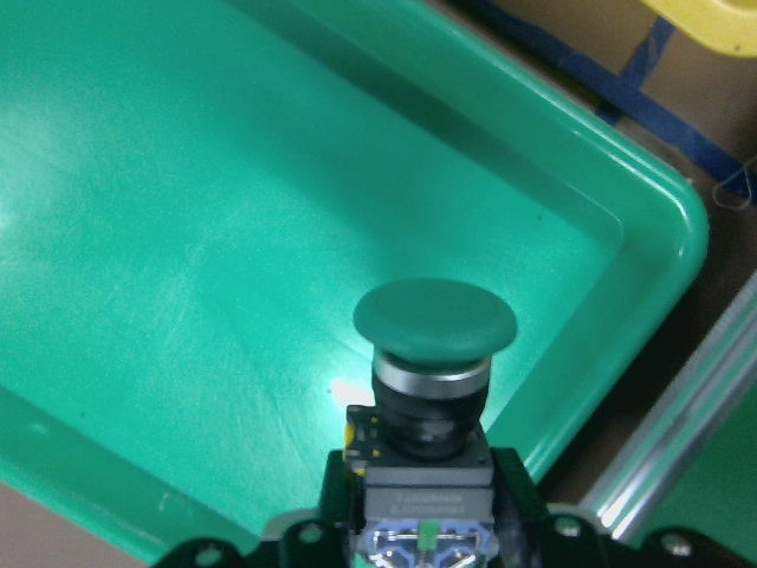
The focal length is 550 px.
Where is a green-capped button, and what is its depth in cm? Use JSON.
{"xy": [434, 322], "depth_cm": 13.8}
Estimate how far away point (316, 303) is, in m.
0.23
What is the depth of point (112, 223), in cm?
23.2
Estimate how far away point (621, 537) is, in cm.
17.8
